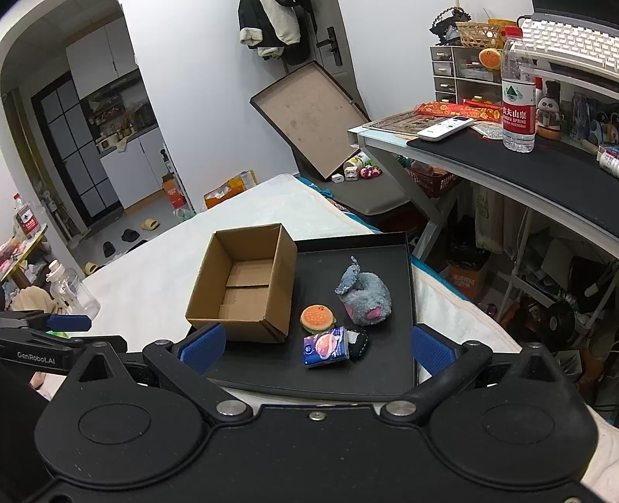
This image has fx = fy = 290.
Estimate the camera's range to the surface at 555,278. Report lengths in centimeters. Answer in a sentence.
I'd say 60.0 centimetres.
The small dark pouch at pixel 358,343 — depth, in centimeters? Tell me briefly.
Close to 43.3 centimetres.
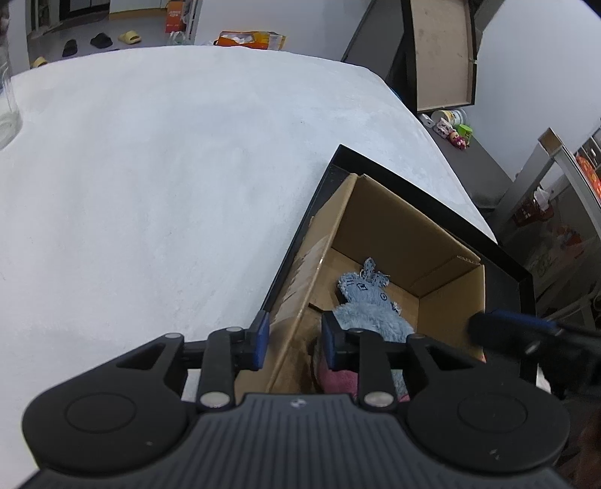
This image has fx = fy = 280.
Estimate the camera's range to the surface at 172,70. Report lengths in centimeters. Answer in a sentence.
I'd say 39.8 centimetres.
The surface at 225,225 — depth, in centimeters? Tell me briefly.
Close to 27.4 centimetres.
